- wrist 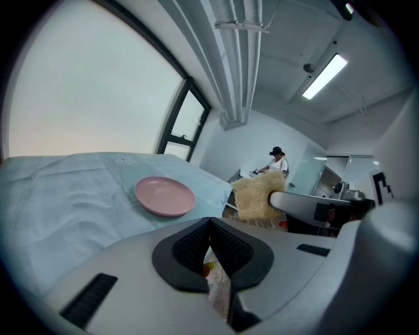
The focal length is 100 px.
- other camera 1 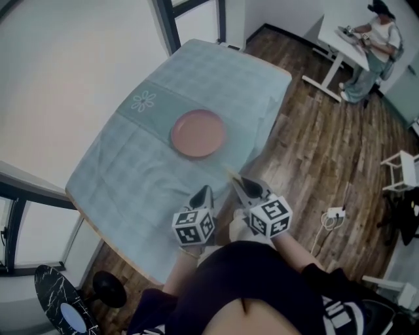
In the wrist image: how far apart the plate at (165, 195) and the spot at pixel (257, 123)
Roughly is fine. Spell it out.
two hundred ninety-eight centimetres
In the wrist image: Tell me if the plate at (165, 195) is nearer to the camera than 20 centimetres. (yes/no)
no
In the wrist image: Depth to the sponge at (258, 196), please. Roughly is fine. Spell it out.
thirteen centimetres
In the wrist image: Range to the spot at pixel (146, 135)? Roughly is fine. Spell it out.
one hundred six centimetres
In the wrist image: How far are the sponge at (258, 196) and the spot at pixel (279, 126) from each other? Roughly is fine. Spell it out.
three hundred sixteen centimetres
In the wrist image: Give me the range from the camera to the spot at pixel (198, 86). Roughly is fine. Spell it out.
one hundred twenty-five centimetres
